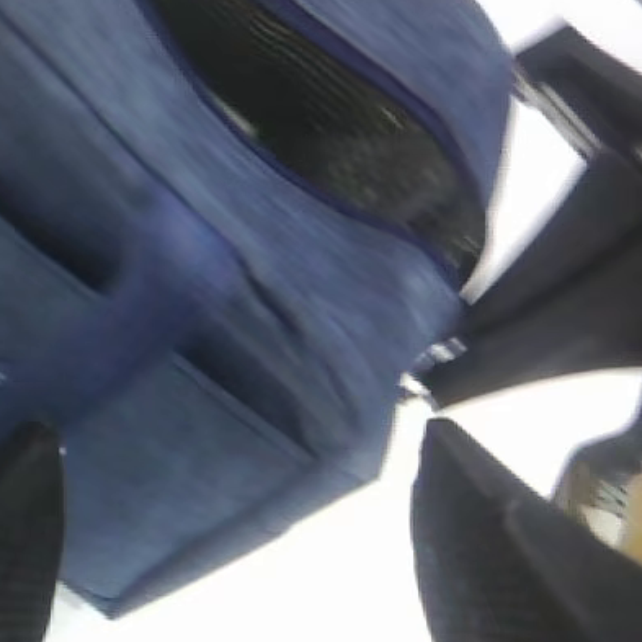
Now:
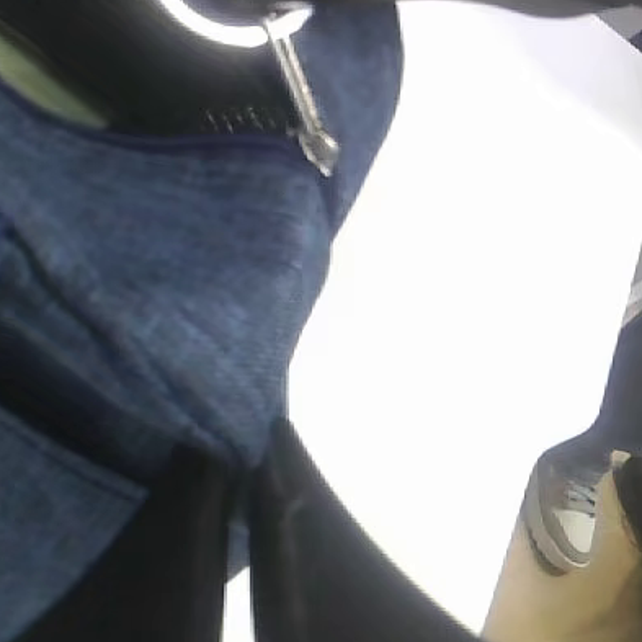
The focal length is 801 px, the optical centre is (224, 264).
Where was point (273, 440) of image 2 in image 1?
on the gripper
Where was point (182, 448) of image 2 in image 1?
on the gripper
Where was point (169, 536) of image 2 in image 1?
on the gripper
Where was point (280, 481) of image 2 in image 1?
on the gripper
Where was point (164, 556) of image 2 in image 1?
on the gripper
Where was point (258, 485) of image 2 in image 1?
on the gripper
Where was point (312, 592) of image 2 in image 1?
on the gripper
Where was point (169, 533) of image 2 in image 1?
on the gripper
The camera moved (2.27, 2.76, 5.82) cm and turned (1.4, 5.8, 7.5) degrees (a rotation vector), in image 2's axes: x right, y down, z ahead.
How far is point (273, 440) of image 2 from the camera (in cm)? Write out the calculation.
Same point in image 1: it moves with the camera, so can't triangulate
Estimated depth ≈ 10.6 cm
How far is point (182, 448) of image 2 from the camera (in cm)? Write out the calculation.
Same point in image 1: it moves with the camera, so can't triangulate
Estimated depth ≈ 10.6 cm
